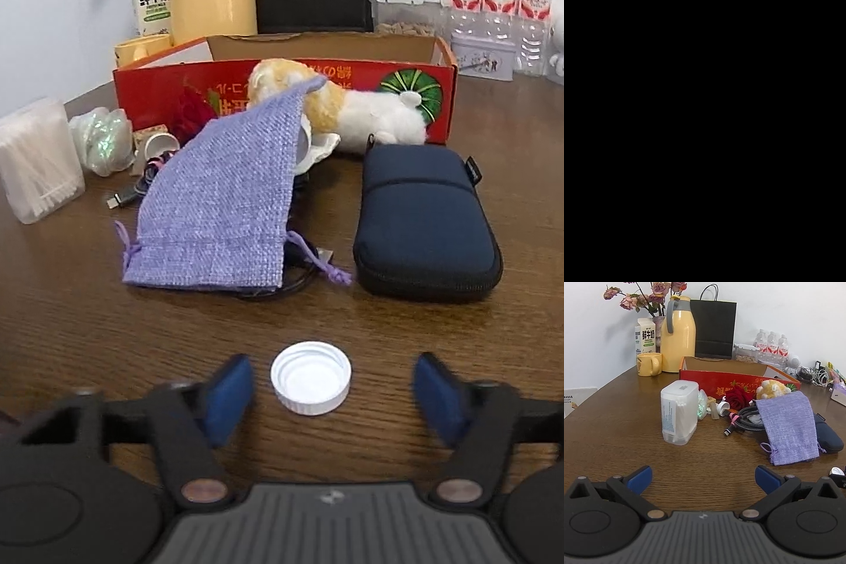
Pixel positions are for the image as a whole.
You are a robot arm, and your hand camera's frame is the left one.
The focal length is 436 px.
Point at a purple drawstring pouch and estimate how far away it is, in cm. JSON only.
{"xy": [222, 207], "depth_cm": 21.5}
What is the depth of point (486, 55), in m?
0.60
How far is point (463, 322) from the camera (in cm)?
19.3
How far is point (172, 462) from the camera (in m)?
0.06
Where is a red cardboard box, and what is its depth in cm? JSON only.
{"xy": [147, 91], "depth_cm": 37.2}
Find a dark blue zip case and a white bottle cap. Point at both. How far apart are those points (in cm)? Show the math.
Dark blue zip case: at (421, 225), depth ≈ 20.9 cm
White bottle cap: at (312, 378), depth ≈ 15.8 cm
Gap across the image ≈ 7.9 cm
Depth gap = 20.9 − 15.8 = 5.1 cm
Straight-line distance = √(gap across the image² + depth gap²) = √(7.9² + 5.1²) = 9.4 cm
